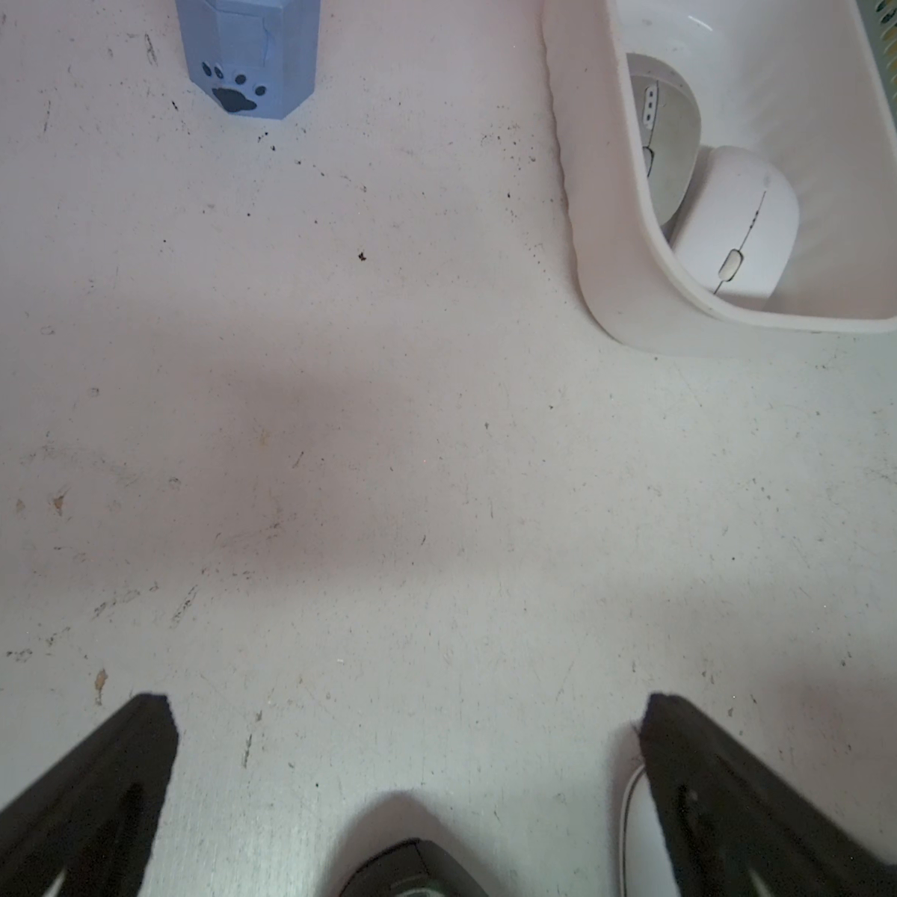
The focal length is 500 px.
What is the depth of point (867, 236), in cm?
25.4
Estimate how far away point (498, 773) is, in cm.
20.4
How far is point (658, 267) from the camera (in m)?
0.204
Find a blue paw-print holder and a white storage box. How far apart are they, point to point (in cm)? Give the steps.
Blue paw-print holder: at (247, 69), depth ≈ 21.7 cm
White storage box: at (616, 256), depth ≈ 22.5 cm
Offset across the image ≈ 17.9 cm
Depth offset = 22.5 − 21.7 = 0.8 cm
Distance = √(offset across the image² + depth offset²) = √(17.9² + 0.8²) = 17.9 cm
